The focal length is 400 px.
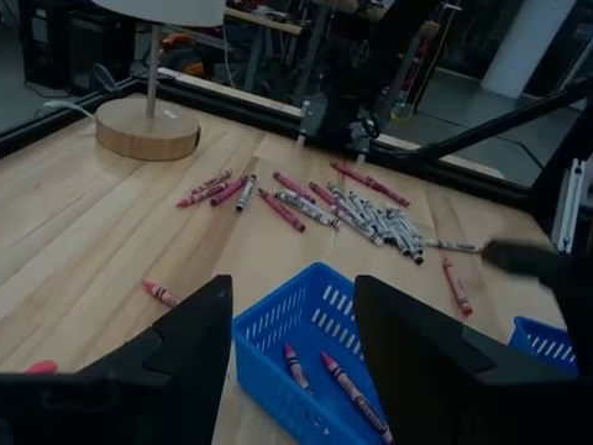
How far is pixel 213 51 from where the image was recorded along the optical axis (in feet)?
9.21

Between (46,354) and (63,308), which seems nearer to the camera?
(46,354)

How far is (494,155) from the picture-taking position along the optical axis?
355.2cm

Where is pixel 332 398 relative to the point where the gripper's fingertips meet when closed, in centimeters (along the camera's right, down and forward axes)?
(2.5, 10.8, 18.3)

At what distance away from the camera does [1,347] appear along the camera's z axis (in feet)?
0.82

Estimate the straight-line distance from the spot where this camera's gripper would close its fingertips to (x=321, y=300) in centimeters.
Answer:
22.8

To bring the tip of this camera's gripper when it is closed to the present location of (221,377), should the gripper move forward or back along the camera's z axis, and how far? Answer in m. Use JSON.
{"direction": "back", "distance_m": 0.019}

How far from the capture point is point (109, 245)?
359mm

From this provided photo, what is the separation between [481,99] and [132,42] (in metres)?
4.14

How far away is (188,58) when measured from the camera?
2193 mm

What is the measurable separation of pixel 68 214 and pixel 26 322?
0.14 metres

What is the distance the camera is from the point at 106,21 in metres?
2.41

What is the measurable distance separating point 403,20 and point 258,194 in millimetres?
297

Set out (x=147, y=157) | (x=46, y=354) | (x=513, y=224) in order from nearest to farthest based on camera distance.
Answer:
(x=46, y=354)
(x=147, y=157)
(x=513, y=224)

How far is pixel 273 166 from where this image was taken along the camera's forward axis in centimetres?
59.6

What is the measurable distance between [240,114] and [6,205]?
0.42 m

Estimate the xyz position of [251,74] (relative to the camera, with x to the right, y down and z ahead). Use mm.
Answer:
(-353, -1135, 3063)

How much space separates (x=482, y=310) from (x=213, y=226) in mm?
301

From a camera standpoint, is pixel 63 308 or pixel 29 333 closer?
pixel 29 333

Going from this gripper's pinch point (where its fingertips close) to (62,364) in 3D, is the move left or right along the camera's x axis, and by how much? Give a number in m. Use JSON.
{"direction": "left", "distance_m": 0.158}

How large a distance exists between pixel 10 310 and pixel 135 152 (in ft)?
0.89

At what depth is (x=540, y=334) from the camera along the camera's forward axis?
0.35 metres

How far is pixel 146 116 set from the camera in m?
0.54

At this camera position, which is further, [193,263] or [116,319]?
[193,263]

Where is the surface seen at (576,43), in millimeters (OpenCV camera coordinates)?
(3093, -1985, 4704)

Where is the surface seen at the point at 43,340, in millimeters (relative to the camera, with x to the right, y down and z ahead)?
(-176, 82, 263)

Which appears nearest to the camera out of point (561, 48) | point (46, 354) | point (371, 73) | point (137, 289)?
point (46, 354)
